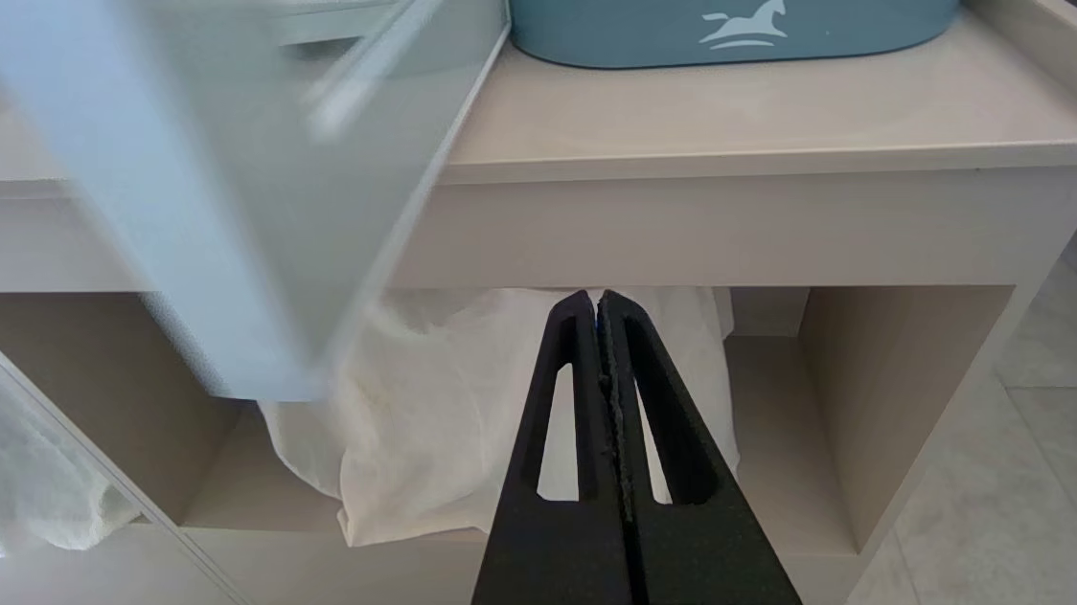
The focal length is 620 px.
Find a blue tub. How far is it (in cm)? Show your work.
Position in the image: (600, 37)
Endpoints: (510, 34), (939, 34)
Apparent size = 939 - 510 = 429 px
Physical size ~ 30.1 cm
Distance from the camera = focal length * physical size / apparent size = 620 * 30.1 / 429 = 43.5 cm
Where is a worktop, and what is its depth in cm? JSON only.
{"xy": [790, 123], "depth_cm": 36.2}
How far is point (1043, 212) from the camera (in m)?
0.361
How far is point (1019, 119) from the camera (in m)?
0.342
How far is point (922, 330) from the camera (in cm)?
54.0
